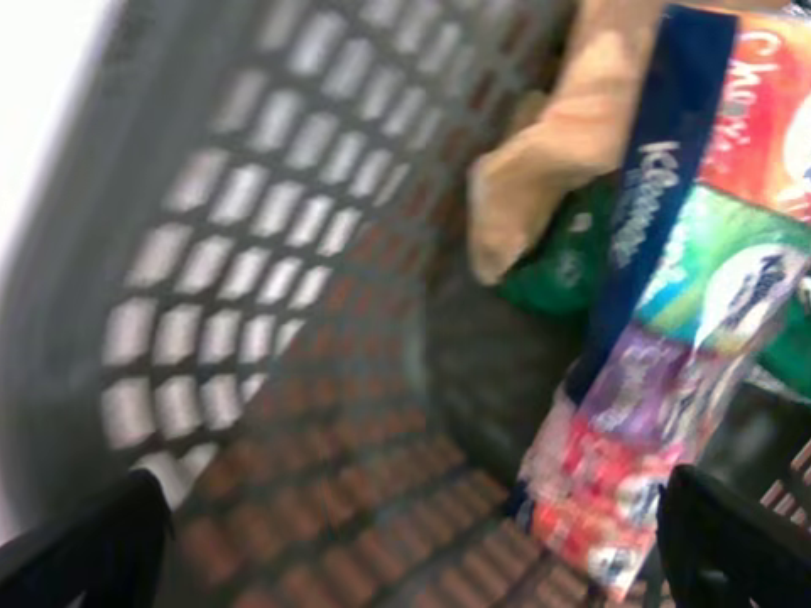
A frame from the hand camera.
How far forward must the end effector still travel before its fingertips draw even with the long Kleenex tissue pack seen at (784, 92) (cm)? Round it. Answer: roughly 10 cm
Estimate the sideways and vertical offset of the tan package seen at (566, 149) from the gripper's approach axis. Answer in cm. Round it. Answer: 7 cm to the right / 2 cm up
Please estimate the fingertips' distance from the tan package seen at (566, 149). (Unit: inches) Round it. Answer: roughly 9 in
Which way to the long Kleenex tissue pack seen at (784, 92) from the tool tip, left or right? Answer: right
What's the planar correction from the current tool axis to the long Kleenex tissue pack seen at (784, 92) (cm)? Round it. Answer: 10 cm to the right / 6 cm up
